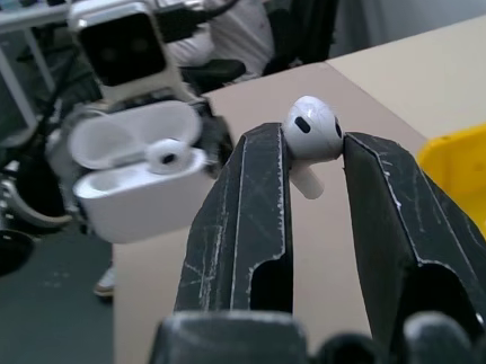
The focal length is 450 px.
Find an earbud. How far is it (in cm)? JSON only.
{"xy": [167, 156], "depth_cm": 16.8}
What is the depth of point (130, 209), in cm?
16.5
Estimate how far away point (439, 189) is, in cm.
7.2
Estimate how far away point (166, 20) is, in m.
0.248
